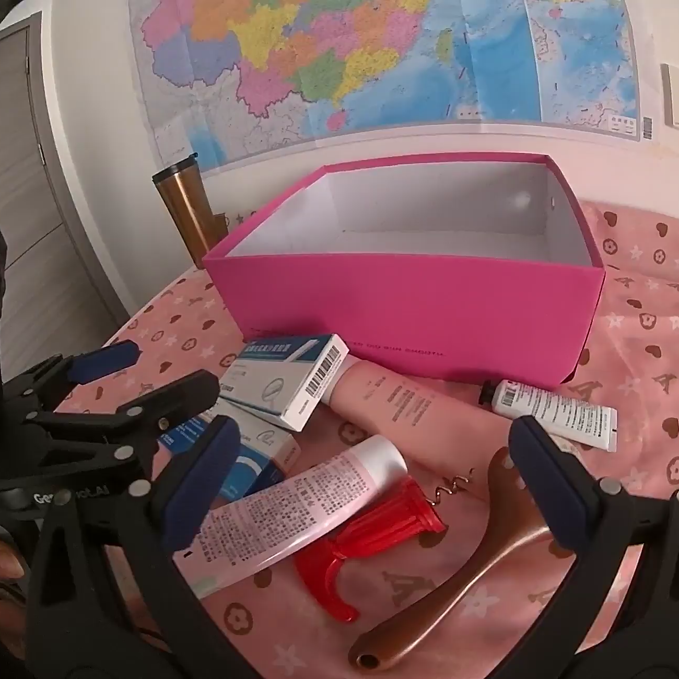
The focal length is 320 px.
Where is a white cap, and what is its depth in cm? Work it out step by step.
Location: (349, 361)
Edge pixels: (322, 402), (354, 356)
Size in pixels = sqrt((354 - 322)^2 + (402 - 356)^2) = 56 px
Real size ≈ 4.0 cm
Distance = focal length * real size / size in pixels = 320 * 4.0 / 56 = 22.9 cm
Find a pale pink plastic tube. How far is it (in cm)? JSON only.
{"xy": [447, 434], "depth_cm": 17.7}
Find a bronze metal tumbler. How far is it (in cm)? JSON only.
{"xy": [180, 187], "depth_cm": 41.1}
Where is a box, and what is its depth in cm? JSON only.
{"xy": [462, 267], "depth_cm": 16.0}
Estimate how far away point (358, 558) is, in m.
0.14
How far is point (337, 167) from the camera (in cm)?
38.5
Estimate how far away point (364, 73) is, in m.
0.32
